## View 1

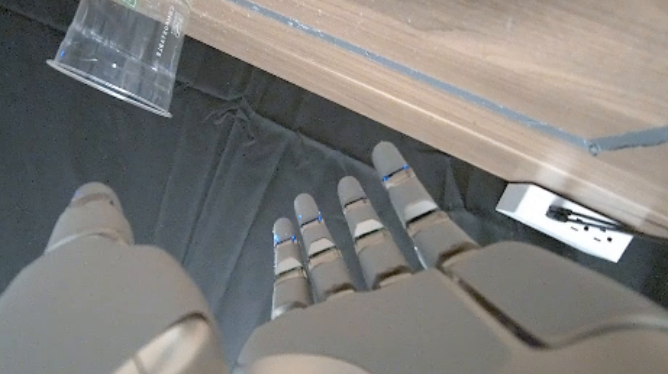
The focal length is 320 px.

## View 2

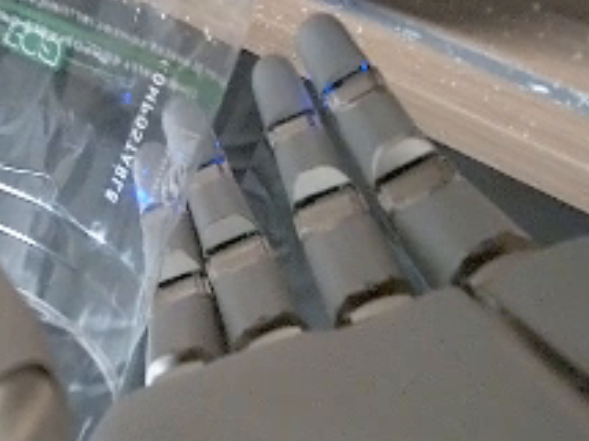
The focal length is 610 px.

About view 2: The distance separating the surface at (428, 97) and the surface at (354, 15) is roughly 9.5cm.
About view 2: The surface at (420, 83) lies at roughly 26.4cm from the camera.
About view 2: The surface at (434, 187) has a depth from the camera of 10.9cm.
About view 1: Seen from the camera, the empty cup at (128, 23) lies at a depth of 22.3cm.
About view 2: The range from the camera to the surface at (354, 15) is 20.2cm.
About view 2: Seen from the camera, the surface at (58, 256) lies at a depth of 10.9cm.
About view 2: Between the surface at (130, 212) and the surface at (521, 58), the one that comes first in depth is the surface at (130, 212).
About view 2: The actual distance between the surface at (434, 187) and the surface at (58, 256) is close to 6.8cm.
